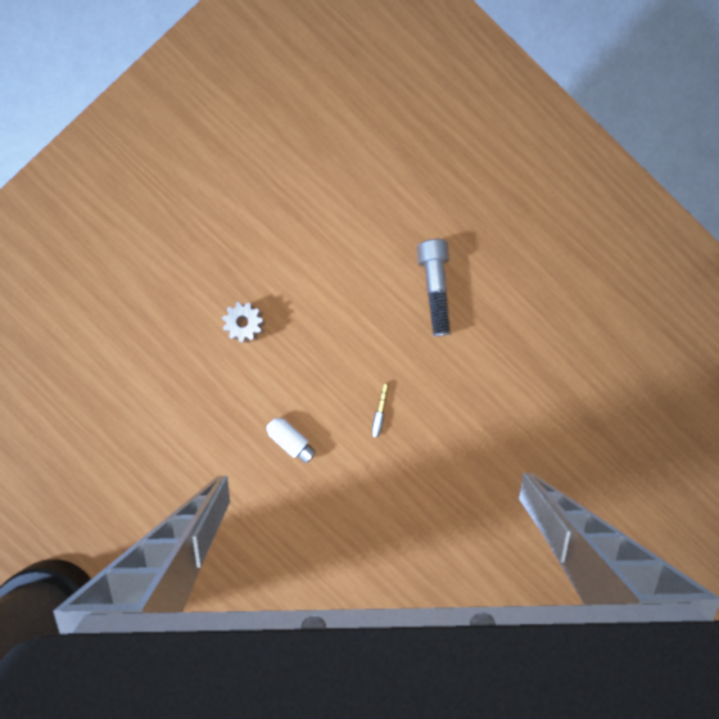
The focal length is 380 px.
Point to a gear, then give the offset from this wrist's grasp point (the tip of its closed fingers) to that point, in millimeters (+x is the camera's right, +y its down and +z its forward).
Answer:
(238, 320), offset (-125, -84, 238)

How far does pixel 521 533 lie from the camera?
1.299 feet

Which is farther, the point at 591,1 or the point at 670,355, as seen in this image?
the point at 591,1

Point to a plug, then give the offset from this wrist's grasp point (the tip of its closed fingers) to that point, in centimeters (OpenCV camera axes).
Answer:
(290, 439), offset (-7.2, 3.1, 23.1)

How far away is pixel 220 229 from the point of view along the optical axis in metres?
0.392

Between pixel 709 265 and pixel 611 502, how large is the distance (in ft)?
0.901

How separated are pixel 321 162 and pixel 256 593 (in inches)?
17.45

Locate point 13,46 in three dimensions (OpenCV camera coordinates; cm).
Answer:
(-119.5, -108.0, 132.6)

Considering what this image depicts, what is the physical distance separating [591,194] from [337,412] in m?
0.355

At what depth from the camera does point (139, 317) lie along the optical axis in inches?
15.21

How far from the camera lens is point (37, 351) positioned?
38.1 cm

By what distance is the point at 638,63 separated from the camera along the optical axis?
141.6cm

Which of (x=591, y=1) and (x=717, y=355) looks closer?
(x=717, y=355)

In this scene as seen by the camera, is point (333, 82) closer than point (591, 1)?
Yes

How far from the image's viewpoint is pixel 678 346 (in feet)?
1.339

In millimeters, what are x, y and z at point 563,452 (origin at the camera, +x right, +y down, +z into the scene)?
(212, 97, 400)

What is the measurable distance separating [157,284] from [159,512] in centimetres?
22.9

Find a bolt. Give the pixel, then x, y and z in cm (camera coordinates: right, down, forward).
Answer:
(435, 281), at (7.4, -7.6, 37.4)

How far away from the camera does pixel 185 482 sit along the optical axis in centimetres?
38.4

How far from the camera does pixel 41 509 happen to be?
37.8cm
